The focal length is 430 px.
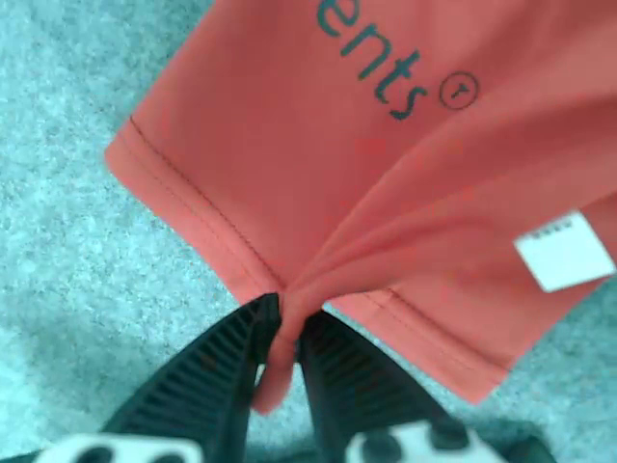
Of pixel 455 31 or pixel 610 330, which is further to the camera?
pixel 610 330

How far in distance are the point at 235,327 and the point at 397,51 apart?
9.0 cm

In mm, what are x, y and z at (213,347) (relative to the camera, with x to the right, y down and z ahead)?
(-23, 28, 106)

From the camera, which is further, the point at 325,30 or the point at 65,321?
the point at 65,321

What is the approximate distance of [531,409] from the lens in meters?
0.17

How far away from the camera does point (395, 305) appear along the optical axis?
5.84 inches

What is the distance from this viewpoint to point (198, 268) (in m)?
0.17

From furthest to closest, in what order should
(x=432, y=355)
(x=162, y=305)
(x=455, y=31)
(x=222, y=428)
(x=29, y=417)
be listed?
(x=29, y=417) > (x=162, y=305) > (x=432, y=355) > (x=455, y=31) > (x=222, y=428)

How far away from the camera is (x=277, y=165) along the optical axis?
0.460 feet

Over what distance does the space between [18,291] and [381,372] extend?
15.7 cm

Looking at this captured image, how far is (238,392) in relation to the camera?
9.6 cm

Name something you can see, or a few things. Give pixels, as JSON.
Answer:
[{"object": "white label", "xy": [564, 253]}]

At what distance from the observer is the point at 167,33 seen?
0.14 m

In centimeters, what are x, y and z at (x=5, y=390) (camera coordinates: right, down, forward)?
(-13.7, 7.1, 19.6)

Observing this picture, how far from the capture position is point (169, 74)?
0.455ft

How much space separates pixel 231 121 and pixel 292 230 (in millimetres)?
40

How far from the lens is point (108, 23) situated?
141 millimetres

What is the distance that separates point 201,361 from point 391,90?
0.09 metres
